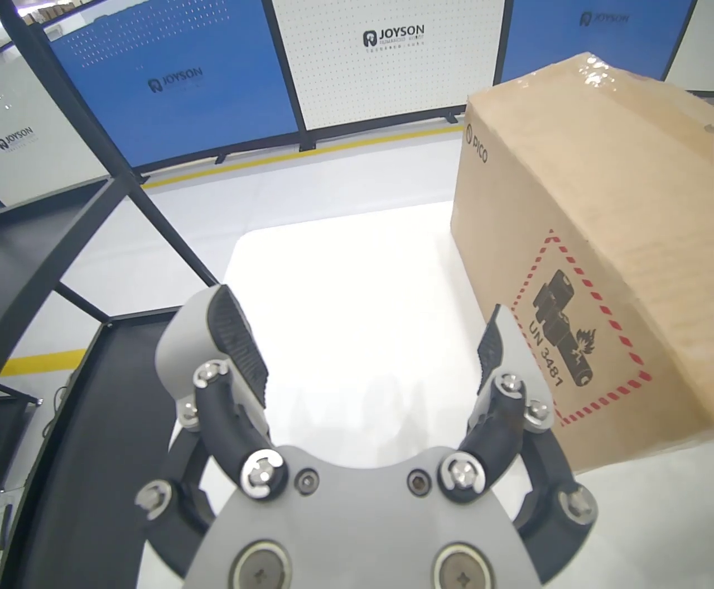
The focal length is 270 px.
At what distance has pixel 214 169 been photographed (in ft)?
6.987

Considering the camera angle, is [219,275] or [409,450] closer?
[409,450]

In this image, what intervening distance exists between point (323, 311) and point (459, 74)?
235.7 cm

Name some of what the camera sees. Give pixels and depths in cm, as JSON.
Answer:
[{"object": "box", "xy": [579, 245], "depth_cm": 14.5}]

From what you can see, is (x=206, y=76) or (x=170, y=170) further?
(x=170, y=170)

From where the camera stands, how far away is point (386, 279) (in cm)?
34.3

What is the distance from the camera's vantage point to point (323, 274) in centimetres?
36.1

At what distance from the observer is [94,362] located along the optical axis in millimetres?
620

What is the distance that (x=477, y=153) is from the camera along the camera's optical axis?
0.251m

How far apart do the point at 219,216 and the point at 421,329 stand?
182.1 centimetres

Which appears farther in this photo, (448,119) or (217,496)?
(448,119)

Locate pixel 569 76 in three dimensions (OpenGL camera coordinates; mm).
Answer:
(175, 187, -208)

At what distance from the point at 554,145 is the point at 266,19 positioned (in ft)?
7.320

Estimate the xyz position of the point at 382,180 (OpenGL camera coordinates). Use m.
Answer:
(0.125, 0.743, -1.734)

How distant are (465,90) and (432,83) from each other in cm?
26.9

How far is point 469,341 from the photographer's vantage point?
27.9 centimetres

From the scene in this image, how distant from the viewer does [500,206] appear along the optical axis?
0.741 feet

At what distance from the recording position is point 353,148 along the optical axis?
2053 mm
